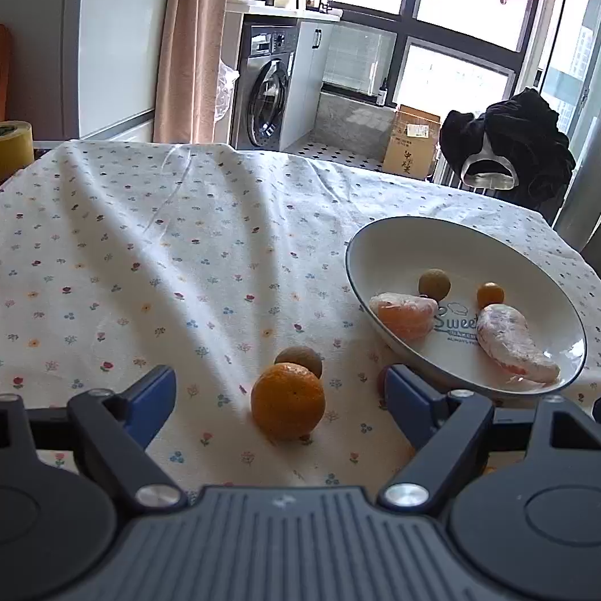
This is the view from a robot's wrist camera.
<question>Which one is more distant from the lens: the plate or the orange at (288, 396)?</question>
<answer>The plate</answer>
<question>How far apart are the plate at (389, 252) and the orange at (288, 396) in real space, point to point?</question>
<answer>18.1 centimetres</answer>
<question>How wide does the hand have to open to take the orange at (288, 396)?</question>
<answer>3.7 centimetres</answer>
